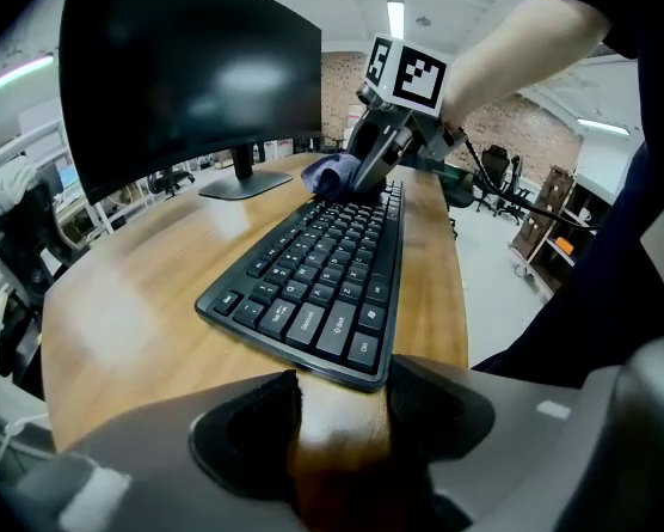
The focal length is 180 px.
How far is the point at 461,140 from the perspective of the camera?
0.188 metres

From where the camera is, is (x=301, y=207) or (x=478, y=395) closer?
(x=478, y=395)

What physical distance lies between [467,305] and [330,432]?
54.41 inches

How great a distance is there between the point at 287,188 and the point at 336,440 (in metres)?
0.409

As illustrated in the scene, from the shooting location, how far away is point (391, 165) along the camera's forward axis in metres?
0.205

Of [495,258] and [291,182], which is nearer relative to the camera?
[291,182]

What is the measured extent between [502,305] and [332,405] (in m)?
1.639

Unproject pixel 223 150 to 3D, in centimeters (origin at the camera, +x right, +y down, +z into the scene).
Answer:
(-20.5, -21.9, 28.3)

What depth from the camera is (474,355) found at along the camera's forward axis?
785mm

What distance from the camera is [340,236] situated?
0.195 meters

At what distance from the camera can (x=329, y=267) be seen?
0.511 feet

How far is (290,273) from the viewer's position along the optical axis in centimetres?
14.6

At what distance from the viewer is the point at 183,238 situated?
22.3 cm

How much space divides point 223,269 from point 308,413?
6.28 inches

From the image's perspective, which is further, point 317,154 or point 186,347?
point 317,154

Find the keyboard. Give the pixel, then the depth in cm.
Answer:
(317, 271), 15.0 cm

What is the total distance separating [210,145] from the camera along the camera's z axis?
0.255 m

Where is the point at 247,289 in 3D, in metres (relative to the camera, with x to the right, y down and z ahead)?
(-0.065, 0.018, 0.132)
